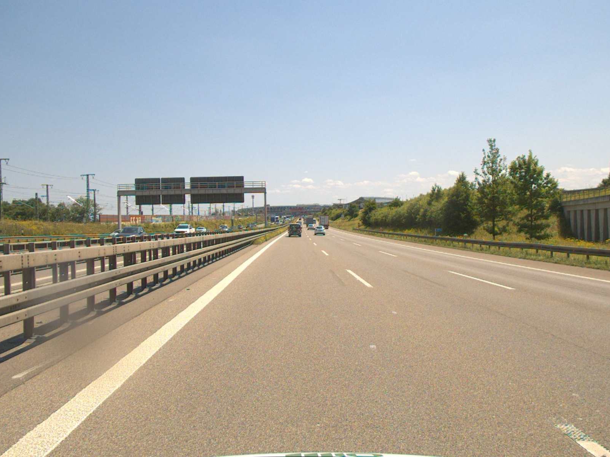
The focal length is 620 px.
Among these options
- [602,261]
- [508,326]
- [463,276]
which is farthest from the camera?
[602,261]

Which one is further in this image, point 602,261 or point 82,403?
point 602,261

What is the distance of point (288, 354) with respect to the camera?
7439 mm

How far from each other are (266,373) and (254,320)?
368 cm

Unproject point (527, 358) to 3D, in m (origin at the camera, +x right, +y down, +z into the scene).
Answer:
(2.63, 1.47, 7.30)

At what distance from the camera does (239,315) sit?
35.1 ft

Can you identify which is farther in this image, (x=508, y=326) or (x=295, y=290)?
(x=295, y=290)

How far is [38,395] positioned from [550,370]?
5210 millimetres

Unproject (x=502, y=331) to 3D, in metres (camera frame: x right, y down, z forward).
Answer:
(2.95, 1.47, 9.23)

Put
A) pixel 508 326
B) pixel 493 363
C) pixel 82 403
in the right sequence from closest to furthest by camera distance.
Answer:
pixel 82 403 → pixel 493 363 → pixel 508 326

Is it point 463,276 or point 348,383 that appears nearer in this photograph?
point 348,383

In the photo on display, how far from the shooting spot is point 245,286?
16.0m

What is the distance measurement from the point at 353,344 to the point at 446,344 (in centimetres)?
123

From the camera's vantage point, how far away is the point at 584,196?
7964cm

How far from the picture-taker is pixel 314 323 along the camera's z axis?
989 centimetres

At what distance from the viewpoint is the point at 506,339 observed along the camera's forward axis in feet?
28.1

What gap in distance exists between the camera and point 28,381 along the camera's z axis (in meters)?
6.02

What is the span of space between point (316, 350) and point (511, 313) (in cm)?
510

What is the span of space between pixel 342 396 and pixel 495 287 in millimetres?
11507

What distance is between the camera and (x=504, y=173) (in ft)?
209

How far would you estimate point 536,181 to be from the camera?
53.6 m

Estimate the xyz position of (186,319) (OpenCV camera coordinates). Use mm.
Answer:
(-1949, 1430, 10102)

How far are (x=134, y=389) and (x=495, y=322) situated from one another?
6.41m
